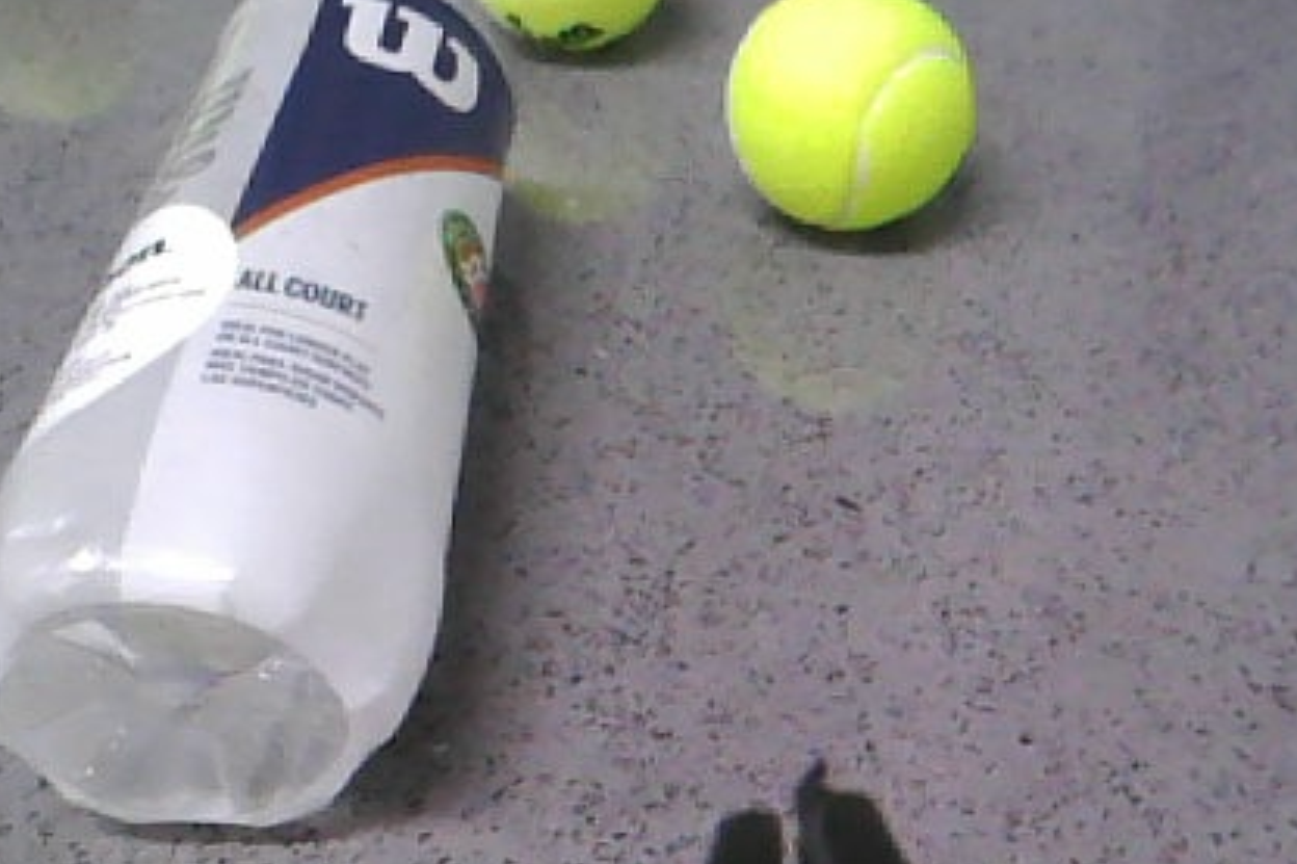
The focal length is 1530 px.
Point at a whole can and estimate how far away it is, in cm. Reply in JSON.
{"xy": [197, 619], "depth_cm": 23.9}
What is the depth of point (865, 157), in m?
0.402
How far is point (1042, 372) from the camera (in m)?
0.390
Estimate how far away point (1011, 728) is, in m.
0.301
